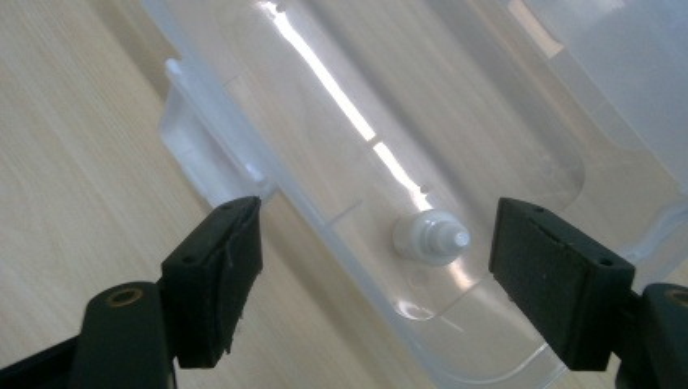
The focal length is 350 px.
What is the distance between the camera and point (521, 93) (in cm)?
25.8

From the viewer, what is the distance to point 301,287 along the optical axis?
0.232 metres

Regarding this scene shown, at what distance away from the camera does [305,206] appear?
0.237 m

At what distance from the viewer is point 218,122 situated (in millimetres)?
138

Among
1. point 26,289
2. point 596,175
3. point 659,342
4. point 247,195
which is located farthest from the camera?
point 596,175

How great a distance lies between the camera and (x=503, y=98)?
256 mm

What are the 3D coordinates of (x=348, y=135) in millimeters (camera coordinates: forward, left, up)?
(244, -3, 41)

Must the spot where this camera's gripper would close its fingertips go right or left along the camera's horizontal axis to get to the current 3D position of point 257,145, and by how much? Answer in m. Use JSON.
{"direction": "left", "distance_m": 0.043}

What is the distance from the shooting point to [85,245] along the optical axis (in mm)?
223

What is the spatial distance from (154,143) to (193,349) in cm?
20.0

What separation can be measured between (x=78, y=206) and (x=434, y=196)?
0.768ft

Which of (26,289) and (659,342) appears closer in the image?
(659,342)

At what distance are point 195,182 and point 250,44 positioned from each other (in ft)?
0.385

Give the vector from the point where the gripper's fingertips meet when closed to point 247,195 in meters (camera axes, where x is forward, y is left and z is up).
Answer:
(0.060, 0.056, 0.006)

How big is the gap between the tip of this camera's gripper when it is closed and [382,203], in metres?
0.130

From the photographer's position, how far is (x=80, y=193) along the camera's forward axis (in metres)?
0.226

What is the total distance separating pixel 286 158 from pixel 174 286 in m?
0.178

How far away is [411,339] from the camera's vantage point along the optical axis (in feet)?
0.770

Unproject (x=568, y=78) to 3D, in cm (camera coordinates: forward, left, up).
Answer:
(26.1, -16.8, 8.6)

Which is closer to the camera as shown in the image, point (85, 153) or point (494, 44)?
point (85, 153)

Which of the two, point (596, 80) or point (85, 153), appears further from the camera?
point (596, 80)

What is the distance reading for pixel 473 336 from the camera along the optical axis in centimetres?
23.9

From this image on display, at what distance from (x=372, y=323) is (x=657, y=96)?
27.3 centimetres

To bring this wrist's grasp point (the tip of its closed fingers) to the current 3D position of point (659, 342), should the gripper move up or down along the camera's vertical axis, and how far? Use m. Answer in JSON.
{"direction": "down", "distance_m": 0.017}

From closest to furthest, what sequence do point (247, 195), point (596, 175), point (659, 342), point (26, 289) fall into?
1. point (659, 342)
2. point (247, 195)
3. point (26, 289)
4. point (596, 175)

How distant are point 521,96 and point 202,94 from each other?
22.3cm

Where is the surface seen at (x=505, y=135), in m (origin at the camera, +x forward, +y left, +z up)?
(0.254, -0.117, 0.042)
